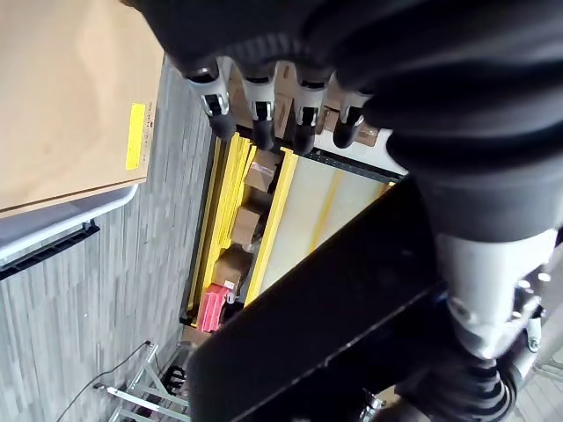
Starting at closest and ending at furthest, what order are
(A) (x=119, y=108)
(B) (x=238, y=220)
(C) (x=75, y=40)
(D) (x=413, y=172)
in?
(D) (x=413, y=172) → (C) (x=75, y=40) → (A) (x=119, y=108) → (B) (x=238, y=220)

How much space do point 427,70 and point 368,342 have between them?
16.9 centimetres

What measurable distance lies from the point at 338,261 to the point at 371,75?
5.02 inches

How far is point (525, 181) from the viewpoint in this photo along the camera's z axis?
0.09 metres

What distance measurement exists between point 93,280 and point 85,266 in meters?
0.10

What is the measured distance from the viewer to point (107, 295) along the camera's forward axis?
1.29 meters

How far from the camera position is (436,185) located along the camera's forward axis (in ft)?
0.33

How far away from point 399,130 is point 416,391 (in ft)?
0.61

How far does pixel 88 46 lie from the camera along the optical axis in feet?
0.88

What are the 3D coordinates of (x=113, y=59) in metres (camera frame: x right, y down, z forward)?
(-0.197, -0.189, 0.301)

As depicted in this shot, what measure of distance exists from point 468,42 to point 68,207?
0.51m

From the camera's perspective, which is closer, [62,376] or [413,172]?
[413,172]

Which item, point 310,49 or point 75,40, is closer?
point 310,49

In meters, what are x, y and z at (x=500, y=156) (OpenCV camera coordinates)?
(0.066, -0.022, 0.085)

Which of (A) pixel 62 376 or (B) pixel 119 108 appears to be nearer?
(B) pixel 119 108

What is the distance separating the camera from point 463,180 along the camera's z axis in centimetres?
9.1

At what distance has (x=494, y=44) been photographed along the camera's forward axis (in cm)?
6.0

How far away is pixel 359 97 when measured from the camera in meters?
0.17

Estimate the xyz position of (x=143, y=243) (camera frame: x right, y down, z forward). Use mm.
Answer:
(-782, 85, 1459)

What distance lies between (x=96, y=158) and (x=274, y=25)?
1.138 ft

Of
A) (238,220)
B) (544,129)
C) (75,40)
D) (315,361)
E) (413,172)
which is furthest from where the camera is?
(238,220)

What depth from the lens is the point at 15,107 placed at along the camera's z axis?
224 mm

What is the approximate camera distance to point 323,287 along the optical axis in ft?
0.63
